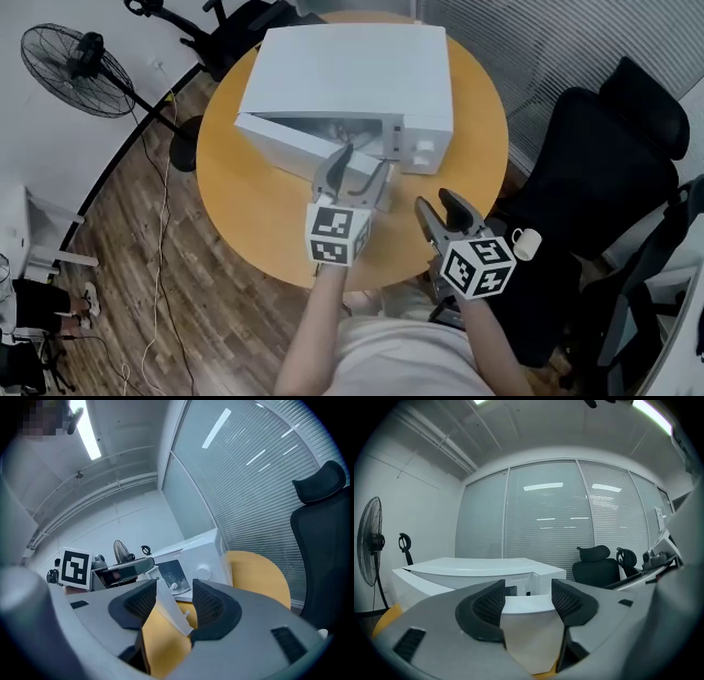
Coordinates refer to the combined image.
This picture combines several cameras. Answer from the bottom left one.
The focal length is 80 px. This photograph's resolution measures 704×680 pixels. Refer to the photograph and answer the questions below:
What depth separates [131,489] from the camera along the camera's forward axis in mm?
2090

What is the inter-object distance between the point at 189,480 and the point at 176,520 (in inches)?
41.29

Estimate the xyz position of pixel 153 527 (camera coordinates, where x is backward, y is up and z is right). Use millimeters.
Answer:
(-2037, 253, -497)

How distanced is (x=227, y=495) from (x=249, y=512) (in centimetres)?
26.0

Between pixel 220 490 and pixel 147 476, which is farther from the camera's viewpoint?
pixel 147 476

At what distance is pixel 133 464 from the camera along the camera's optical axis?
1.769 meters

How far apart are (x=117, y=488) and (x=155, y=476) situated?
3.299 ft

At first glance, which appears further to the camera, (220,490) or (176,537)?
(176,537)

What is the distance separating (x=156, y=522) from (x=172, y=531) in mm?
466

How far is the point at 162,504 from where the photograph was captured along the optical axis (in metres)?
2.176

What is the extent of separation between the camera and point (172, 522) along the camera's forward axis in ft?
6.763

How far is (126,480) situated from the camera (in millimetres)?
1517

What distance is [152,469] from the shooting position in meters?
1.911

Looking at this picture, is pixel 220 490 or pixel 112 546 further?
pixel 112 546

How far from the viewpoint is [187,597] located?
0.967 ft

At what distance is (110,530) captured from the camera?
1811mm

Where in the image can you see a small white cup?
(173, 588)

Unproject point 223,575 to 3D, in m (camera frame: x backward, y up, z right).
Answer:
(-0.176, -0.094, 0.124)
